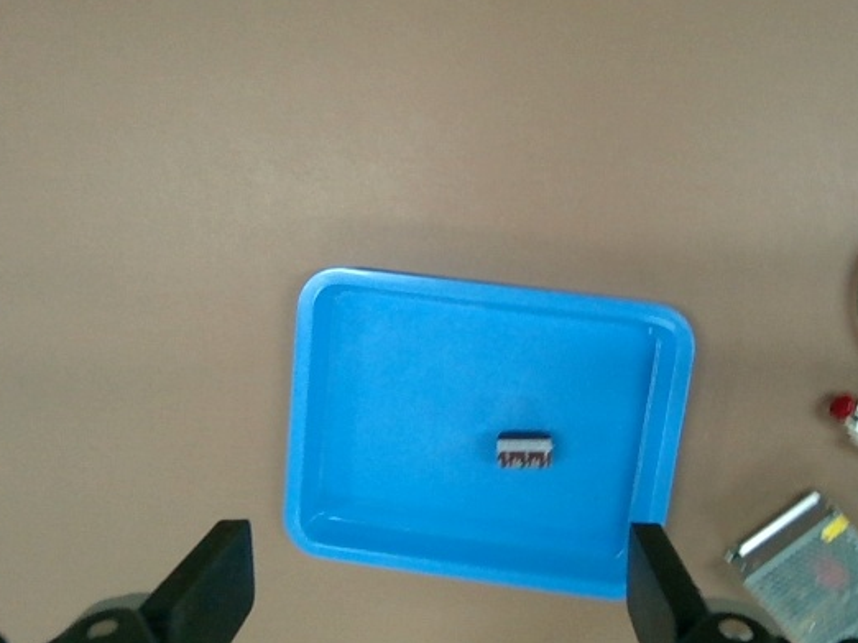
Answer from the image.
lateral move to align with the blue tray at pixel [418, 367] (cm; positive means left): 4.6
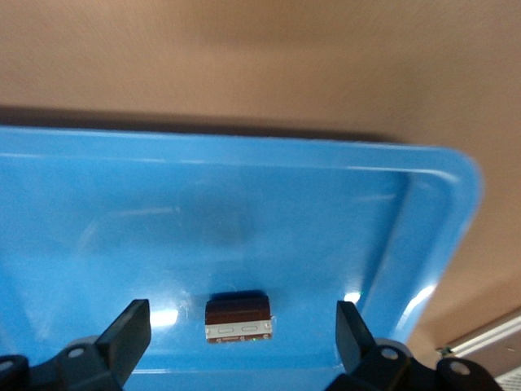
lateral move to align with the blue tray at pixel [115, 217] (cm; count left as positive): 8.1
